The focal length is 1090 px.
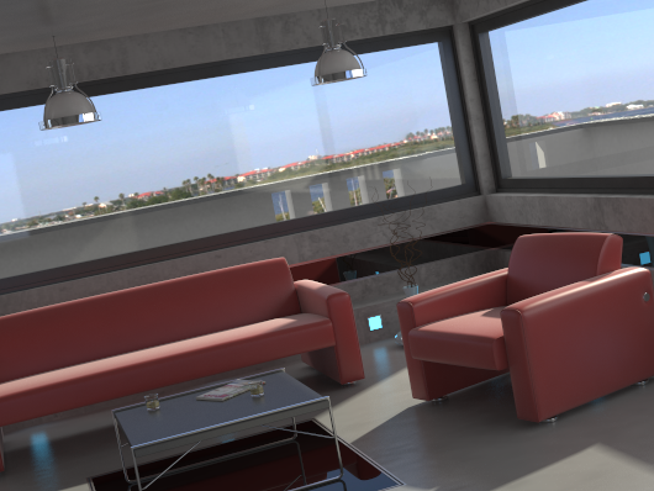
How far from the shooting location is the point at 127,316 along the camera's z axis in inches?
309

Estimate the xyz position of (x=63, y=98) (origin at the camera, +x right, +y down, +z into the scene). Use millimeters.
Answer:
(-1629, -914, 6839)

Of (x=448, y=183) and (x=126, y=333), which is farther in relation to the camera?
(x=448, y=183)

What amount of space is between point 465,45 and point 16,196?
3927mm

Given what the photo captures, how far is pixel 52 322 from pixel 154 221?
1444mm

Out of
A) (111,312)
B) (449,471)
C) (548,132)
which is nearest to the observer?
(449,471)

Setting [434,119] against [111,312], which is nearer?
[111,312]

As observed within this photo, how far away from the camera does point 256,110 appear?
904 cm

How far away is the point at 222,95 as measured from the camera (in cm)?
896

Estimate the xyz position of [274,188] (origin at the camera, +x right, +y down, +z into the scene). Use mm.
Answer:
(-434, -477, 9118)

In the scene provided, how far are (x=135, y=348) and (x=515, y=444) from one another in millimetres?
3194

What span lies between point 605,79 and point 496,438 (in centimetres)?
304

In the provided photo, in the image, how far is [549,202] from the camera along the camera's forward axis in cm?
838

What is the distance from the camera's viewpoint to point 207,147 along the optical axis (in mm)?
8944

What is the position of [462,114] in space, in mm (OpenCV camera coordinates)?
(1181, -1147, 9506)

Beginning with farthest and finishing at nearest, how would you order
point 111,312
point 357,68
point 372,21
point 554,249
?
point 372,21 > point 111,312 > point 357,68 > point 554,249

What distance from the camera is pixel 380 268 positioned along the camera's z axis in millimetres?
9260

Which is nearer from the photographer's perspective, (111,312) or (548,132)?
(111,312)

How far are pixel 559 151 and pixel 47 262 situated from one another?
4088mm

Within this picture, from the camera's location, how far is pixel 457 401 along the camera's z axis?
668 centimetres

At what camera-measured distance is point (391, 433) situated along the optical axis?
247 inches

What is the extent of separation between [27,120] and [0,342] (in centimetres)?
188

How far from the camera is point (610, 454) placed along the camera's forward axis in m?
5.23
